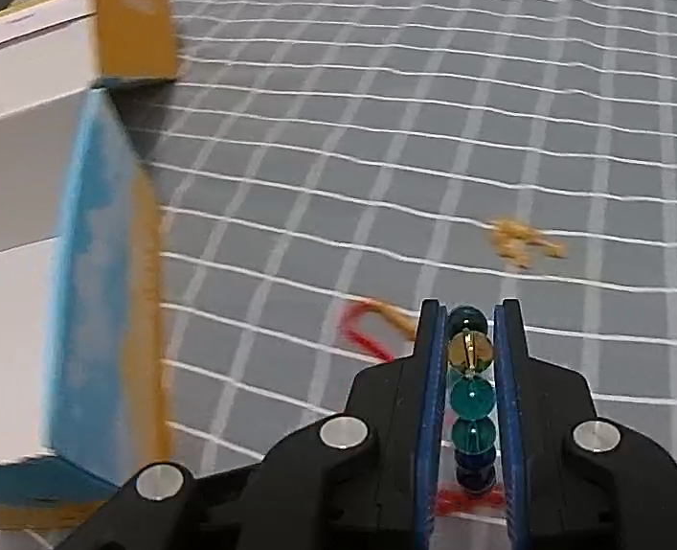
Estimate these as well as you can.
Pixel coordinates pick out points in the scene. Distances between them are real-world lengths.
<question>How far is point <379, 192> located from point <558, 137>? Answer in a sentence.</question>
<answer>The direct distance between point <379, 192> and point <558, 137> works out to 0.137 metres.</answer>
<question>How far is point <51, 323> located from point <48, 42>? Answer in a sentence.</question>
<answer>The direct distance between point <51, 323> and point <48, 42> works out to 0.414 metres.</answer>
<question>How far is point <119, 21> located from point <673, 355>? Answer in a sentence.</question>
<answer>The direct distance between point <119, 21> and point <673, 355> works out to 0.418 metres.</answer>
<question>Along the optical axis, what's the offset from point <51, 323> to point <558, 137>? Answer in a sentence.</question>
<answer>Seen from the camera, point <558, 137> lies further off than point <51, 323> by about 0.154 metres.</answer>
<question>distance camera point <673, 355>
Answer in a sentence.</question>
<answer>The distance from the camera to point <673, 355> is 0.284 metres.</answer>
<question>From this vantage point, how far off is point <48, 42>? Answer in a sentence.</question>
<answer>From the viewpoint of this photo, point <48, 42> is 0.524 metres away.</answer>
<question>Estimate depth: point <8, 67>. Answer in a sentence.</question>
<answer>Seen from the camera, point <8, 67> lies at a depth of 0.529 metres.</answer>
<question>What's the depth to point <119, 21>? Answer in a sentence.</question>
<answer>Measured from the camera, point <119, 21> is 0.375 metres away.</answer>
